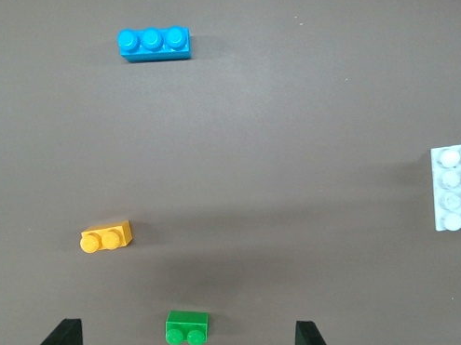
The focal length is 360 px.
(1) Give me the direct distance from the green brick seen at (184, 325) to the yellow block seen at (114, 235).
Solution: About 17.3 cm apart.
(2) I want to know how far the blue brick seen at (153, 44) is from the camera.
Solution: The depth is 47.8 cm.
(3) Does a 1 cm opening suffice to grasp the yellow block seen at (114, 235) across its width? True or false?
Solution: false
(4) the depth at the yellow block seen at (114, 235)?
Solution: It's about 51.6 cm away.
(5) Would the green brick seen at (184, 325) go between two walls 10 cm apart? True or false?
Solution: true
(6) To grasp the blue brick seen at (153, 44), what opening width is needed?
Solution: Somewhere near 4.5 cm.
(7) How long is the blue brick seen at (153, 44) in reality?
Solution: Looks like 9.4 cm.
